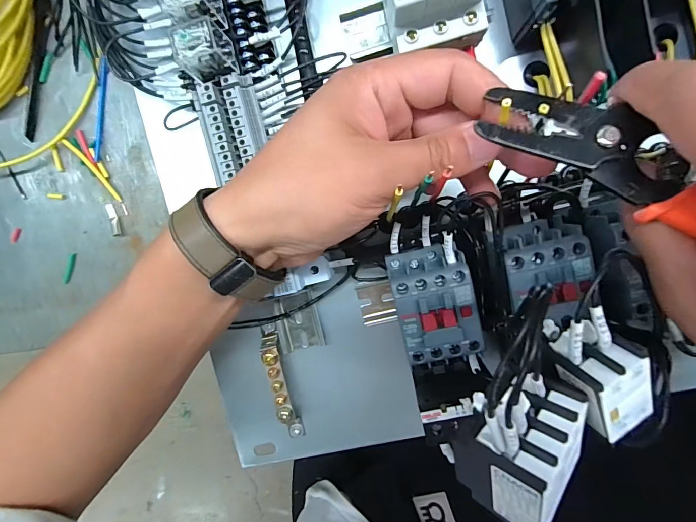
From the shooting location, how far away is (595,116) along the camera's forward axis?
15.1 cm

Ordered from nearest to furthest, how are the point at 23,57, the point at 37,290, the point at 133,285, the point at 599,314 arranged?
the point at 599,314 → the point at 133,285 → the point at 23,57 → the point at 37,290

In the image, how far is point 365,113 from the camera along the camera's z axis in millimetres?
172

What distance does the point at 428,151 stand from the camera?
0.554ft

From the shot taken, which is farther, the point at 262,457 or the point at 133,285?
the point at 262,457

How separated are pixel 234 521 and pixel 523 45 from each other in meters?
1.25

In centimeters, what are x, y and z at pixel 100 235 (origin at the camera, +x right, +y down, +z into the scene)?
(-21.7, -2.2, 32.6)

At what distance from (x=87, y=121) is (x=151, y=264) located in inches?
8.45

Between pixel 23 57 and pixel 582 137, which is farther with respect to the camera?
pixel 23 57

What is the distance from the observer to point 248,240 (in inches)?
6.86

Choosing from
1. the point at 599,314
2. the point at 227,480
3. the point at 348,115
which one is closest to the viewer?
the point at 599,314

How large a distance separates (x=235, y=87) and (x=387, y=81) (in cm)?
12.1

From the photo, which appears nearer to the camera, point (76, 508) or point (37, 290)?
point (76, 508)

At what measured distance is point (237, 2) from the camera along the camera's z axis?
256 mm

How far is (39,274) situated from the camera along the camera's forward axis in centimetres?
33.6

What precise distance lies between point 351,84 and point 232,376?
0.829ft

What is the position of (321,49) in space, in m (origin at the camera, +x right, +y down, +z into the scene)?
(-0.020, -0.158, 0.278)

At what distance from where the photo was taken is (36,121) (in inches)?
12.65

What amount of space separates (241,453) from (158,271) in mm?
205

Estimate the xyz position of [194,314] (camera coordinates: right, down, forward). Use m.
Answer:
(-0.083, 0.029, 0.202)

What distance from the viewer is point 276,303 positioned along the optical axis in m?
0.30

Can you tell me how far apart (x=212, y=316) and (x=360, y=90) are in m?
0.14

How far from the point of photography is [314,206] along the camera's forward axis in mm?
164
